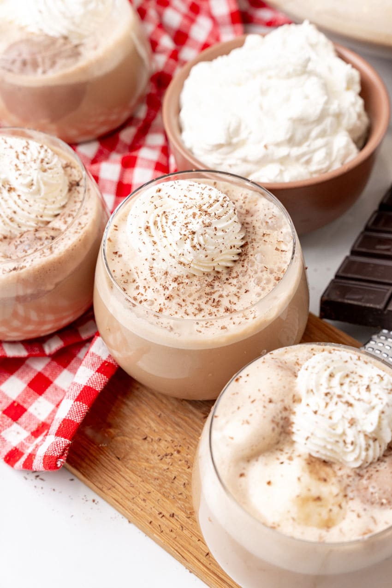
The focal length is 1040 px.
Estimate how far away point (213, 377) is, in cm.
43.7
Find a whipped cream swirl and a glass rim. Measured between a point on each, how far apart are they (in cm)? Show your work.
Whipped cream swirl: at (186, 228), depth ≈ 42.6 cm
Glass rim: at (194, 175), depth ≈ 46.6 cm
Offset in the image plane ≈ 2.7 cm
Depth offset = 46.6 − 42.6 = 4.0 cm
Total distance = √(offset in the image plane² + depth offset²) = √(2.7² + 4.0²) = 4.8 cm
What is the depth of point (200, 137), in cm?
52.4
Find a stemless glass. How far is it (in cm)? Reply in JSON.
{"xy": [198, 339], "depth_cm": 41.9}
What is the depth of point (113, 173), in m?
0.560
